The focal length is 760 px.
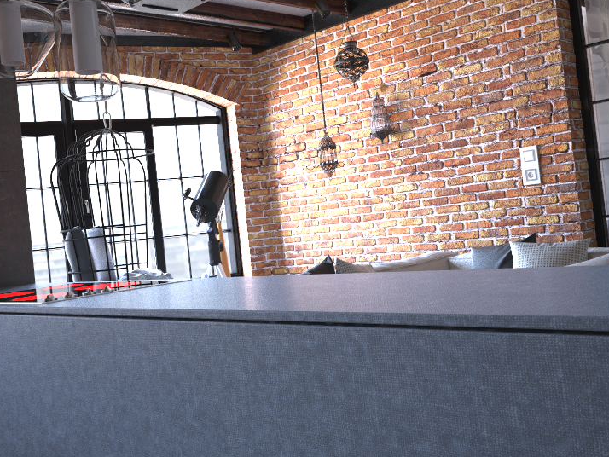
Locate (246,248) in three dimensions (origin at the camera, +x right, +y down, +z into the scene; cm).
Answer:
(-54, 18, 694)

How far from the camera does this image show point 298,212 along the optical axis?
6709 mm

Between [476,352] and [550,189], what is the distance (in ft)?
13.9

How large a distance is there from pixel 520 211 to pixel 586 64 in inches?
41.6

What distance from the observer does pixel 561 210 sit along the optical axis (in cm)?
497

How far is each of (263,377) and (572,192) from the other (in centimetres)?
402

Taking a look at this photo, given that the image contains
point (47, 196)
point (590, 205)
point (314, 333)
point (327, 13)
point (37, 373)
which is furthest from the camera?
point (47, 196)

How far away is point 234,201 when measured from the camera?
7043 mm

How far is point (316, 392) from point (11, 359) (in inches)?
46.8

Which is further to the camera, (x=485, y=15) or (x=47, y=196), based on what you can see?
(x=47, y=196)

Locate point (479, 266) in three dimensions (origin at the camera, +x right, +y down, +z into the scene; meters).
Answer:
(1.12, 0.24, 4.87)

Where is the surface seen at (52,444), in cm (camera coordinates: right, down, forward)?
(-65, 56, 196)

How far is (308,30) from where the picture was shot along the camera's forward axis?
6370 mm

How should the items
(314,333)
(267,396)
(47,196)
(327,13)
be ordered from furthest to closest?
(47,196) → (327,13) → (267,396) → (314,333)

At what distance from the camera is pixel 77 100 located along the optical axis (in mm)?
2438

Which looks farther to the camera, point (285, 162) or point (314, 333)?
point (285, 162)

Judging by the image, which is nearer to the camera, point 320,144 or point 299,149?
point 320,144

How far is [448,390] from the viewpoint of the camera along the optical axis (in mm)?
1073

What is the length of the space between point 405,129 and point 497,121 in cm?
80

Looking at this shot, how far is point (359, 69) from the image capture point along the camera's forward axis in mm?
5787

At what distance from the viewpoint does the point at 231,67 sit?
6.86m

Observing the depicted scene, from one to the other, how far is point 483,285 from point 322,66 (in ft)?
17.0

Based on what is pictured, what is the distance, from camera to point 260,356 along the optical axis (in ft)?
4.44
